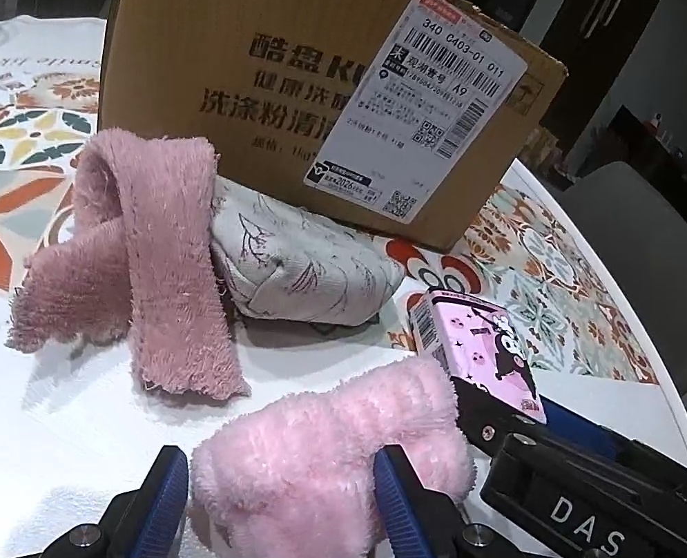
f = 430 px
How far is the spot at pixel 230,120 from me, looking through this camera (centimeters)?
19.8 cm
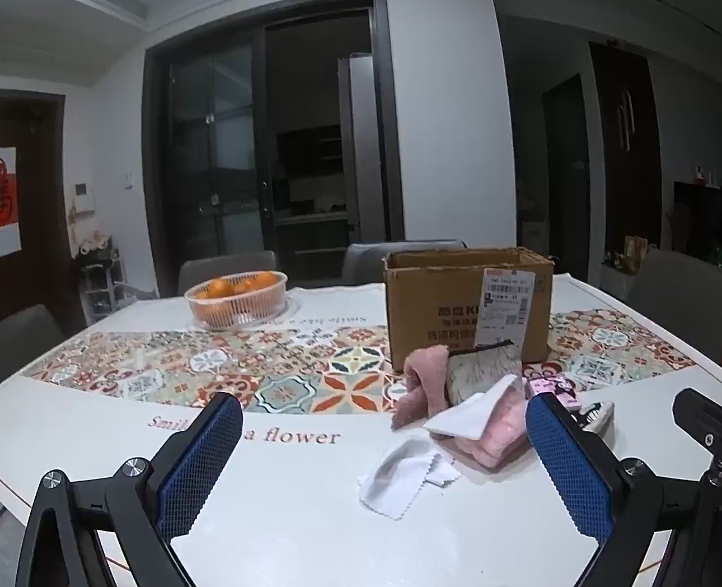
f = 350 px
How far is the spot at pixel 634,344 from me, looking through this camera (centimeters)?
45.1 cm
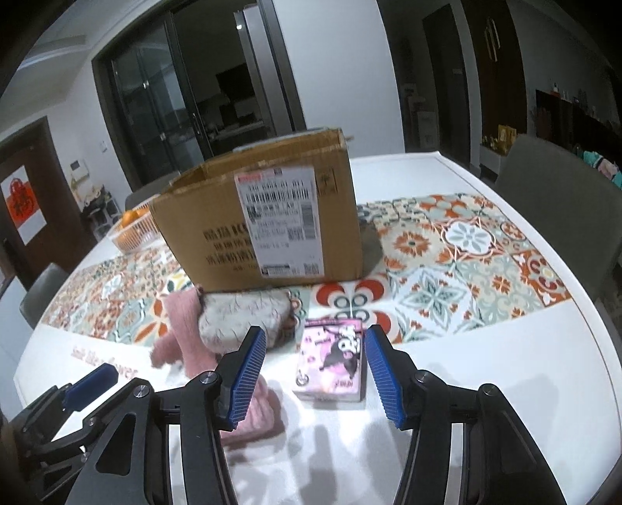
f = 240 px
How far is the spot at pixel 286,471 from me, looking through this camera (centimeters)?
13.4 cm
